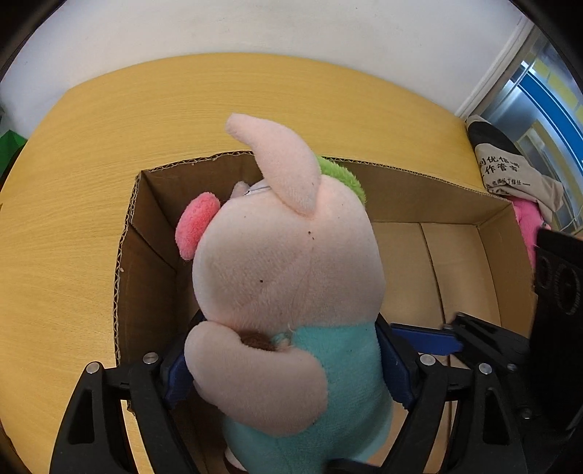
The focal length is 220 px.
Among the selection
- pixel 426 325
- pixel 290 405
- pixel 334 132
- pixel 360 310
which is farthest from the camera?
pixel 334 132

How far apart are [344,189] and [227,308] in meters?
0.064

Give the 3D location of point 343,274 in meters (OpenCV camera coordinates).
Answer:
(0.020, 0.008, 0.079)

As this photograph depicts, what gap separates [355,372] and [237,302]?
5.1 centimetres

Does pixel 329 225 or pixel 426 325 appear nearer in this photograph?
pixel 329 225

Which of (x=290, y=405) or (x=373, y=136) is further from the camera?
(x=373, y=136)

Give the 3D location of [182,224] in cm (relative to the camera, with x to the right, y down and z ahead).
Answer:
(-4.6, -1.2, 9.0)

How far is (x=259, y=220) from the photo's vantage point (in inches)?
3.05

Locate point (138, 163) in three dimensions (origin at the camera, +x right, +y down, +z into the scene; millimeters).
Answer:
(-173, -102, 202)

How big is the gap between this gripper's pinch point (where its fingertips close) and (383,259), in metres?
0.125

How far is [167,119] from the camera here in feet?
0.779

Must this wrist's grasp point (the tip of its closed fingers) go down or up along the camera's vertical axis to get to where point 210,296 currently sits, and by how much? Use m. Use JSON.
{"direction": "up", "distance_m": 0.019}

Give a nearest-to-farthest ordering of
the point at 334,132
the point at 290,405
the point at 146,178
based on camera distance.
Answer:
the point at 290,405 < the point at 146,178 < the point at 334,132

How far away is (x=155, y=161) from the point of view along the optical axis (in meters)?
0.207

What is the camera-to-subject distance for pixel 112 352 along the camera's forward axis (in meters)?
0.130

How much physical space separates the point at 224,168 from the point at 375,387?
0.448 ft

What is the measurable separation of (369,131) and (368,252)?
316 mm

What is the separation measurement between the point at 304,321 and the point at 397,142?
0.371m

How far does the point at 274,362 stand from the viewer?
0.215 ft

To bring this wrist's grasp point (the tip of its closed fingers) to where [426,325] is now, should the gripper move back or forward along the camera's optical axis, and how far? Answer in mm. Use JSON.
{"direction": "forward", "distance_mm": 62}

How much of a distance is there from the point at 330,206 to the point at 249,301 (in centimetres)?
4.5

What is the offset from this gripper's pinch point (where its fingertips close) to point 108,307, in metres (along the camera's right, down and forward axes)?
(-0.155, 0.014, 0.013)

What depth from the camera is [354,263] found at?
8.1cm

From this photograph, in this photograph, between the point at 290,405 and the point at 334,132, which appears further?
the point at 334,132

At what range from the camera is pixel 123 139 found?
21.2cm

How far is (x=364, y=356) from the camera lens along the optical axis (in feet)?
0.251

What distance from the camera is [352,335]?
0.078 m
